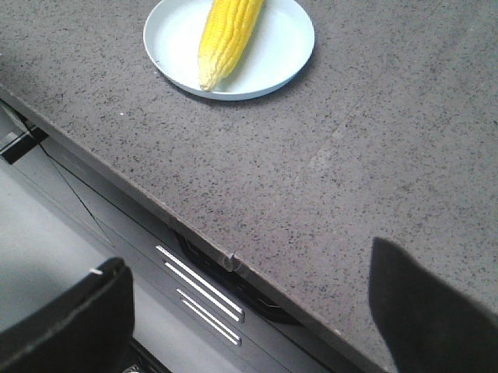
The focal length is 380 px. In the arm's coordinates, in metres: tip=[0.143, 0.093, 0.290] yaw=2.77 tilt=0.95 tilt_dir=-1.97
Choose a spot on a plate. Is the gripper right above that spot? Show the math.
Plate: at (284, 47)
Spot straight below the gripper: (248, 368)
Error right in the image ~ 0.045 m
Error up in the image ~ 0.322 m
Image right, in the arm's axes = (cos(yaw), sin(yaw)) = (cos(2.77), sin(2.77)) = (-0.932, 0.363)
Image up, in the arm's axes = (-sin(yaw), cos(yaw)) = (-0.363, -0.932)
Move = error right * image right + error up * image up = 0.045 * (-0.932, 0.363) + 0.322 * (-0.363, -0.932) = (-0.159, -0.284) m
New position = tip + move = (0.143, 0.093) + (-0.159, -0.284) = (-0.016, -0.191) m
Distance to move = sqrt((-0.159)**2 + (-0.284)**2) = 0.325 m
Lined up (within 0.02 m)? 0.325 >= 0.02, so no
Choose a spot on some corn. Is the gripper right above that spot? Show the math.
Corn: at (226, 35)
Spot straight below the gripper: (248, 368)
Error right in the image ~ -0.017 m
Error up in the image ~ 0.287 m
Image right, in the arm's axes = (cos(yaw), sin(yaw)) = (cos(2.77), sin(2.77)) = (-0.932, 0.363)
Image up, in the arm's axes = (-sin(yaw), cos(yaw)) = (-0.363, -0.932)
Move = error right * image right + error up * image up = -0.017 * (-0.932, 0.363) + 0.287 * (-0.363, -0.932) = (-0.088, -0.274) m
New position = tip + move = (0.143, 0.093) + (-0.088, -0.274) = (0.055, -0.181) m
Distance to move = sqrt((-0.088)**2 + (-0.274)**2) = 0.288 m
Lined up (within 0.02 m)? 0.288 >= 0.02, so no
